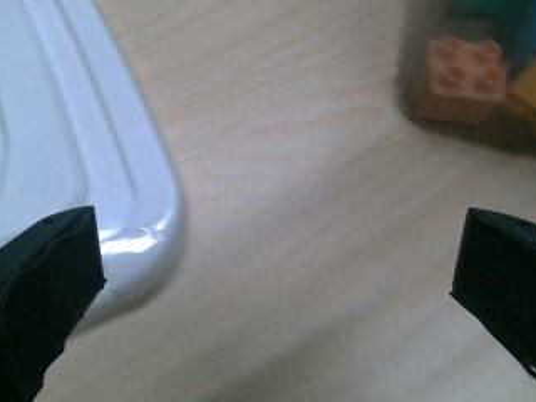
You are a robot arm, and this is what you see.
Q: Could you tell me the width of the orange block seen at (459,91)? (in m)
A: 0.039
